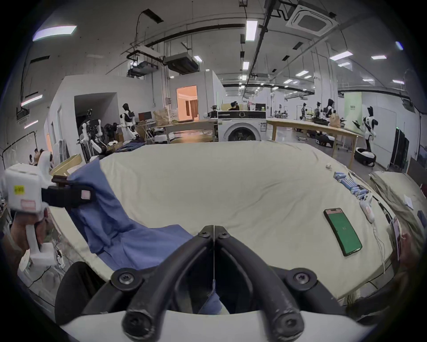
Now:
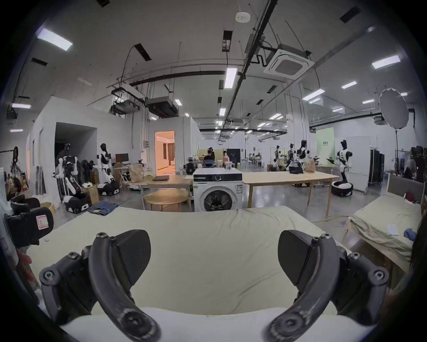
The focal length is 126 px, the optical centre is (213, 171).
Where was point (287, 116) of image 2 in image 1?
[315, 74]
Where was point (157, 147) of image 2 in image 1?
[180, 104]
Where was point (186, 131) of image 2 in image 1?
[209, 85]
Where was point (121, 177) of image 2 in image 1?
[146, 133]
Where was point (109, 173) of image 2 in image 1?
[133, 130]
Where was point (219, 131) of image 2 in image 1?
[243, 87]
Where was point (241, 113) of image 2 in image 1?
[266, 68]
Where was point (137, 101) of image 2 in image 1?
[155, 61]
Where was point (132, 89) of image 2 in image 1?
[148, 50]
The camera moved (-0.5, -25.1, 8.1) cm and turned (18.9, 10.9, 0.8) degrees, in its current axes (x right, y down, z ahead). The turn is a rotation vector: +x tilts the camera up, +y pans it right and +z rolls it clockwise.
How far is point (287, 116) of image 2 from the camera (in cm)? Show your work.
Match in image 1: (315, 74)
Lens distortion: too large to triangulate
Depth ≈ 561.7 cm
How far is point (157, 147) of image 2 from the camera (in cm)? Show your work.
Match in image 1: (180, 104)
Lens distortion: too large to triangulate
Depth ≈ 647.7 cm
